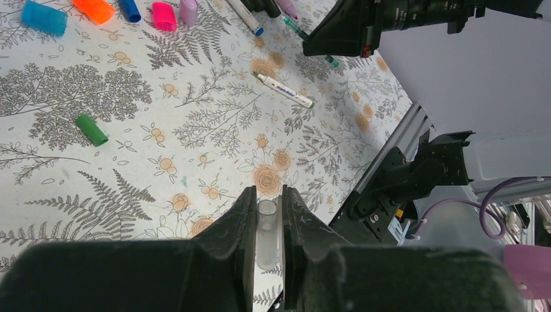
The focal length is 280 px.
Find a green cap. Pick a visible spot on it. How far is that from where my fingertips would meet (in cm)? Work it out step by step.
Where the fingertips would meet: at (272, 194), depth ~ 14.9 cm
Green cap: at (85, 123), depth ~ 26.2 cm
Forward = object depth - fingertip depth = 26.2 - 14.9 = 11.3 cm
Right of the fingertips ~ -17.9 cm
Down from the fingertips ~ -5.3 cm
Distance = sqrt(forward**2 + right**2 + down**2) = sqrt(11.3**2 + (-17.9)**2 + (-5.3)**2) = 21.8 cm
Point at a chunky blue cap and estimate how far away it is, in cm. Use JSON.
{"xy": [43, 17], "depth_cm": 26.6}
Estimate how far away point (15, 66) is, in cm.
25.1
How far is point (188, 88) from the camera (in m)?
0.345
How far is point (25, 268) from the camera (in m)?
0.032
